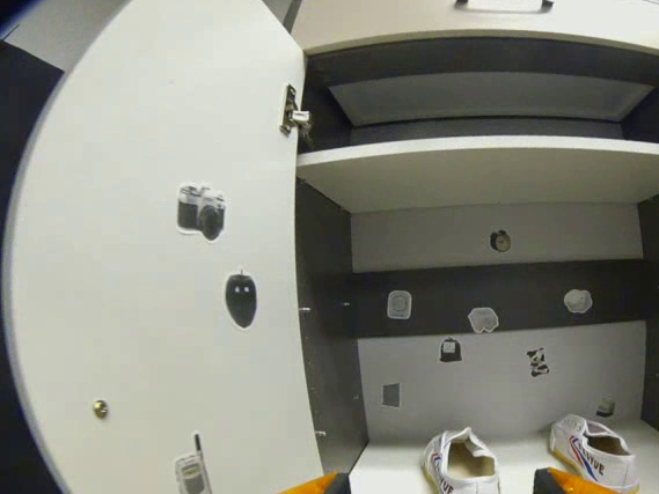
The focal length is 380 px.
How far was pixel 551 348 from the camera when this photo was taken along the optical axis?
49.3 centimetres

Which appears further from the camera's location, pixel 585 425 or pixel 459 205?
pixel 459 205

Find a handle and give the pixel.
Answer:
[503, 1]

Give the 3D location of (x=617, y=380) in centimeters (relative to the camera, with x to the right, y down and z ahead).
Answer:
(47.4, 24.5, 44.1)

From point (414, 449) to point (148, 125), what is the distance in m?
0.598

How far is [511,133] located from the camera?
54.8 cm

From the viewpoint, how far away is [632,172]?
1.102 feet

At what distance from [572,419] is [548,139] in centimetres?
41.7

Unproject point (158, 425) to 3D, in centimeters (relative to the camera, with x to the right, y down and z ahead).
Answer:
(-9.4, 9.3, 15.3)

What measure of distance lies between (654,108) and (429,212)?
0.421m

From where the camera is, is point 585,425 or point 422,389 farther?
point 422,389

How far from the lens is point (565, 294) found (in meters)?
0.500

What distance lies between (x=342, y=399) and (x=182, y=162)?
408mm

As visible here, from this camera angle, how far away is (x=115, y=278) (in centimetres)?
15.3

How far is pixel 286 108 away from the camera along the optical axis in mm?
337

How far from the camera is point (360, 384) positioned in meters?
0.580

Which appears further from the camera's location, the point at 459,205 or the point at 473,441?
the point at 459,205

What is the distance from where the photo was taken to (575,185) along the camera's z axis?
1.379 feet
